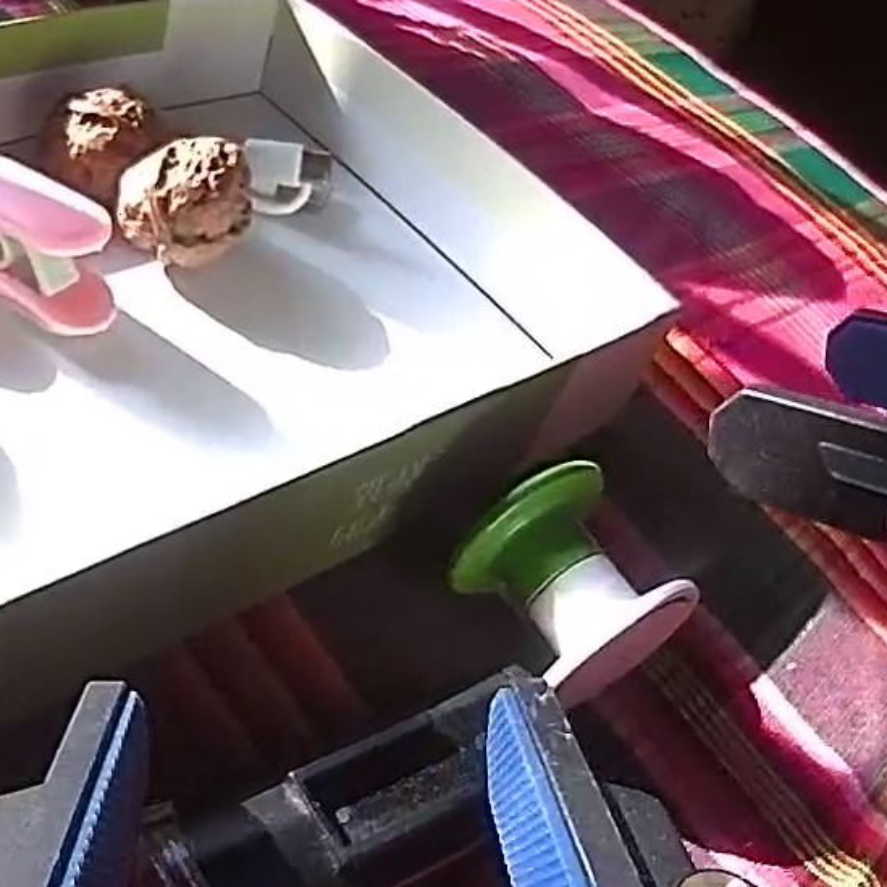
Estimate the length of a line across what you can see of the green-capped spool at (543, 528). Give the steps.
True span ~ 3.1 cm
Endpoints: (455, 590), (602, 487)
Span in the image = sqrt((602 - 455)**2 + (590 - 487)**2) = 179 px
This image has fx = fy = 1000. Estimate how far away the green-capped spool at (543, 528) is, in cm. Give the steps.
Depth = focal length * true span / span in the image = 1000 * 3.1 / 179 = 17.3 cm
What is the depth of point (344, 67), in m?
0.245
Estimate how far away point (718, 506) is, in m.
0.210
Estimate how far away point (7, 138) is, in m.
0.234
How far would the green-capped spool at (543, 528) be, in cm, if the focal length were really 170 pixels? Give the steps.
Depth = focal length * true span / span in the image = 170 * 3.1 / 179 = 2.9 cm
